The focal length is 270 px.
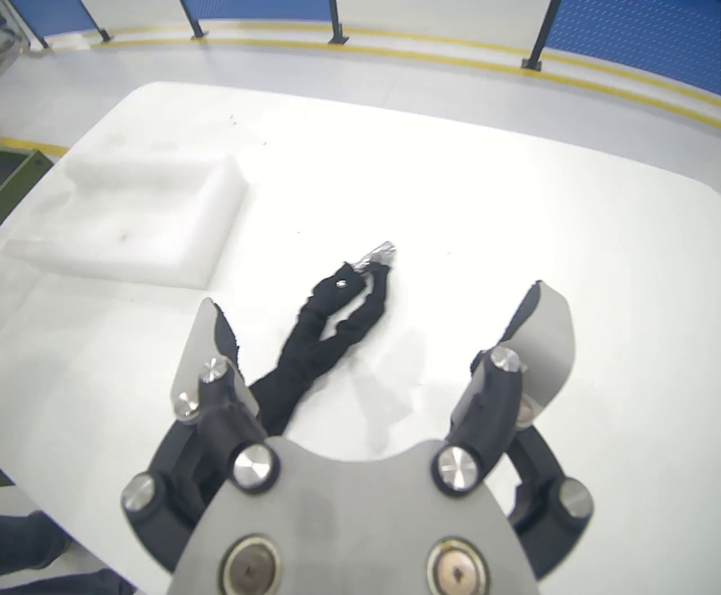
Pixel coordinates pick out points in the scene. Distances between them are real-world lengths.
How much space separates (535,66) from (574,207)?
7.083 feet

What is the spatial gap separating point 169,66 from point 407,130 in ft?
10.04

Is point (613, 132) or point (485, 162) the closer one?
point (485, 162)

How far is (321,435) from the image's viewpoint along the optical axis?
0.738ft

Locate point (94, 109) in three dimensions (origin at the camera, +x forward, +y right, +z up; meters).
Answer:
(2.060, -2.261, 1.510)

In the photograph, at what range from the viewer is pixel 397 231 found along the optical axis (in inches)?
12.04

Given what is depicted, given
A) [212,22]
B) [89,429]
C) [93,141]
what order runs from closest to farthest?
[89,429], [93,141], [212,22]

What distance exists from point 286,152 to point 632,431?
480 millimetres

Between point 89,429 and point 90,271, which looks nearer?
point 89,429

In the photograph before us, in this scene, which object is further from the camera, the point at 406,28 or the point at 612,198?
the point at 406,28

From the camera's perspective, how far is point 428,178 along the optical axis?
13.23 inches

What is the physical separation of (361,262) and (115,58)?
160.01 inches

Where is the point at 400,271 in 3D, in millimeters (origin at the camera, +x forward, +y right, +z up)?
(284, 41, 16)

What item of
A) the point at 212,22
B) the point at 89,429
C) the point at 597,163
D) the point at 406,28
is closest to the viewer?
the point at 89,429

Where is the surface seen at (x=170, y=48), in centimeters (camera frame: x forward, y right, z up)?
(234.7, -181.2, 227.3)

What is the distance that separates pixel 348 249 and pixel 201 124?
34.7 centimetres

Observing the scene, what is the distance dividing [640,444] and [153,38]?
4130 mm

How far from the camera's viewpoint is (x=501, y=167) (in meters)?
0.34

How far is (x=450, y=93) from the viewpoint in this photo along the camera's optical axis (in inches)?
65.49

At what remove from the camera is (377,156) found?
0.36 metres

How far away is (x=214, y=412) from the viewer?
0.07m

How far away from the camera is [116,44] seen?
2.58 meters

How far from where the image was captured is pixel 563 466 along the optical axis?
0.20m
